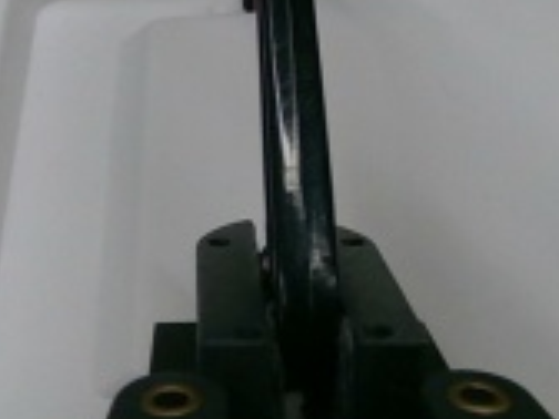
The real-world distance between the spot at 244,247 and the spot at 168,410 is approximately 35 mm.
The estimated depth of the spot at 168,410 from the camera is 71 mm.
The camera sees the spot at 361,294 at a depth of 85 mm.
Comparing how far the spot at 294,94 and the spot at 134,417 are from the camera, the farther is the spot at 294,94.
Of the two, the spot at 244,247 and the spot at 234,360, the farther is the spot at 244,247.
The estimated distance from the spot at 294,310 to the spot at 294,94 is 27 mm.
